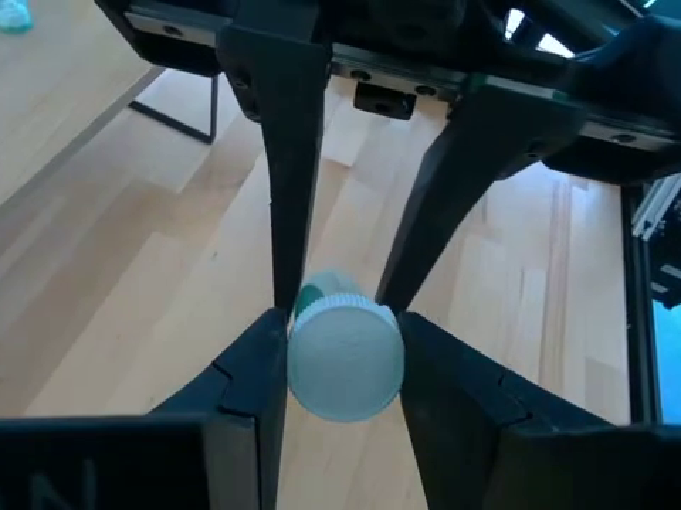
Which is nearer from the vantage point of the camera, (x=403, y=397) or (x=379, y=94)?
(x=403, y=397)

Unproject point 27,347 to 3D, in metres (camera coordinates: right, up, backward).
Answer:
(-0.239, -0.071, -0.329)

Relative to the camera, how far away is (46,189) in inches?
15.84

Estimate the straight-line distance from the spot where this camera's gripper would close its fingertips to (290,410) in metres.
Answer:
0.273

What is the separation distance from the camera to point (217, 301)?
1.281ft

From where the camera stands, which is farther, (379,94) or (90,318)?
(90,318)

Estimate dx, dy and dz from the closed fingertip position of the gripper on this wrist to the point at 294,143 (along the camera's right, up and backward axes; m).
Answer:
(-0.015, 0.052, -0.023)

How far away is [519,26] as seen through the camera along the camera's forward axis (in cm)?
79.0

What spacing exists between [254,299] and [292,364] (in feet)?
0.999

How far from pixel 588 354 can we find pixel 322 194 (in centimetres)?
30.6

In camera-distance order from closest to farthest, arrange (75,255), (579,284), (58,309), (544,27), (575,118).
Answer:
(575,118), (58,309), (75,255), (579,284), (544,27)

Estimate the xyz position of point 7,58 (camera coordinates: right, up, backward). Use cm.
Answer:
(-22.0, 13.0, -28.5)

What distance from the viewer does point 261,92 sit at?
0.128m

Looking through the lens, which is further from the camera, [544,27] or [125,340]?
[544,27]

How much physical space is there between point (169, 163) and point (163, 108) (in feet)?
0.247

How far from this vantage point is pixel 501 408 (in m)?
0.065

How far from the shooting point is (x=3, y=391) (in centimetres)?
31.0

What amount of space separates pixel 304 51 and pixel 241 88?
0.022 m

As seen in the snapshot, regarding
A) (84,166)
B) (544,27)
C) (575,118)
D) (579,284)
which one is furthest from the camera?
(544,27)

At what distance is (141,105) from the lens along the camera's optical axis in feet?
1.566

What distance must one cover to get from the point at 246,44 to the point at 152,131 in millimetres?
395

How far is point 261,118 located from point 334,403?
0.264 ft

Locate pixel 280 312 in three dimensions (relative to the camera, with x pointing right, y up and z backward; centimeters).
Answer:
(-1.4, -1.3, -10.4)

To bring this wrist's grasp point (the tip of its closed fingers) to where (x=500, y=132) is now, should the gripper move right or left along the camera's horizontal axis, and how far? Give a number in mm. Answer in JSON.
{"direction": "right", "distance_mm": 42}

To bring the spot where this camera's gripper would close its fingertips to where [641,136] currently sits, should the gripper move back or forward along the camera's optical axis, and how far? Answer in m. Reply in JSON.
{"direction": "forward", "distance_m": 0.027}

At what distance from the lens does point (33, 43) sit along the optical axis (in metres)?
0.298

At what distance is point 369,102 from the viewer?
0.162 meters
